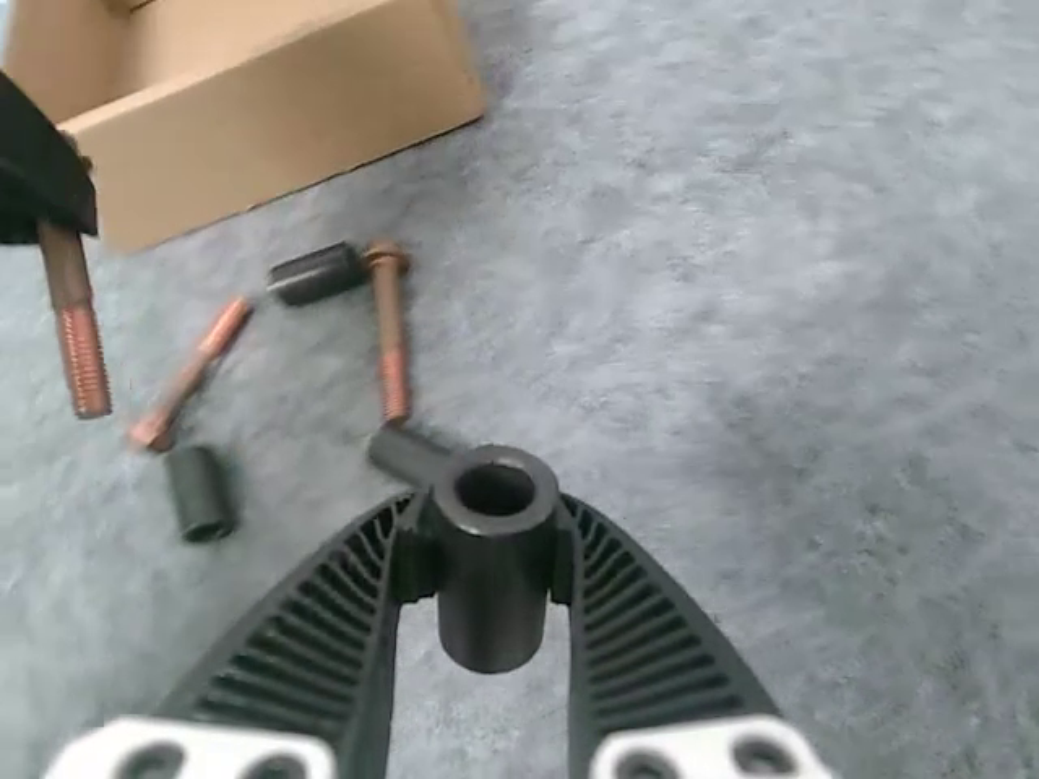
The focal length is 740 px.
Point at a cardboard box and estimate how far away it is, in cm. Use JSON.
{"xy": [206, 109], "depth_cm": 28.1}
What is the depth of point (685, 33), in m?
0.31
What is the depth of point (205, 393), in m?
0.30
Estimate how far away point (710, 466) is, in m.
0.23
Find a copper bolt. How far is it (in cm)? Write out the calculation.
Location: (153, 434)
Endpoints: (143, 447), (251, 307)
Span in the image = sqrt((251 - 143)^2 + (447 - 307)^2) = 177 px
Actual span: about 6.9 cm
Distance from the camera = focal length * actual span / span in the image = 740 * 6.9 / 177 = 28.8 cm
